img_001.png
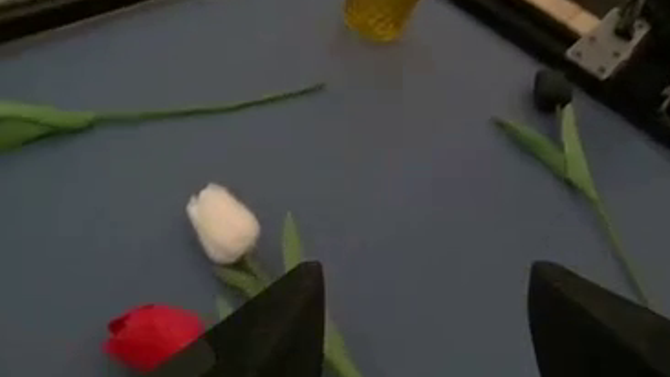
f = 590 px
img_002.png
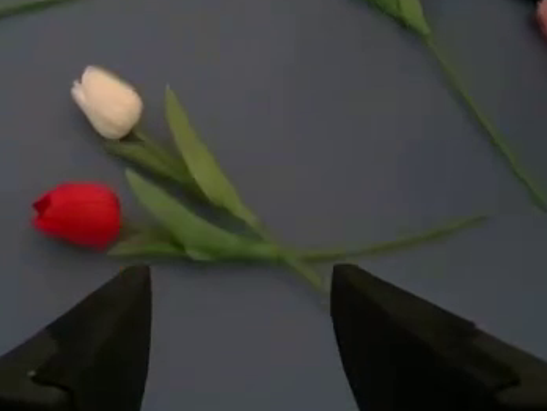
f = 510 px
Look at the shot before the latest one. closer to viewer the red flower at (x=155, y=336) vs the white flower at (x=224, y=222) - The red flower
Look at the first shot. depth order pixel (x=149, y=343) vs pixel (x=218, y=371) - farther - Pixel (x=149, y=343)
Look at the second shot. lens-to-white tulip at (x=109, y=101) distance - 300 mm
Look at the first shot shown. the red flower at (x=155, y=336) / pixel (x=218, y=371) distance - 231 mm
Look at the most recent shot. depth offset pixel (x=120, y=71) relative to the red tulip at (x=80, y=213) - 92 mm
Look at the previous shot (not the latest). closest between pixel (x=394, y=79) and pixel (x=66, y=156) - Pixel (x=66, y=156)
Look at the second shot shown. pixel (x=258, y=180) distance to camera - 343 mm
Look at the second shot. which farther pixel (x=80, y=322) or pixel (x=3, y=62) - Pixel (x=3, y=62)
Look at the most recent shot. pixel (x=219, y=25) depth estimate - 405 mm
